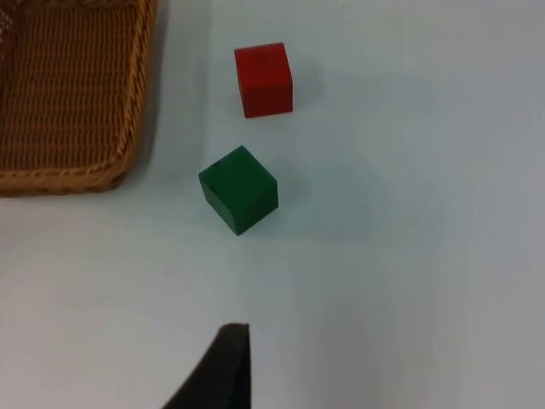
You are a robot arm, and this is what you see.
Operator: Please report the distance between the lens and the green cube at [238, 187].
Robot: around 0.440 m
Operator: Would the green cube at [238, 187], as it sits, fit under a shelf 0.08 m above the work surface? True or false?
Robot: true
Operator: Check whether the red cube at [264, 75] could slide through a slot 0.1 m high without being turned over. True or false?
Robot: true
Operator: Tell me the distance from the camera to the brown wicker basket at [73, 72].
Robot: around 0.548 m
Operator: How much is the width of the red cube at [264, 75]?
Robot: around 0.050 m
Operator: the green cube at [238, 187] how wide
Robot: around 0.059 m
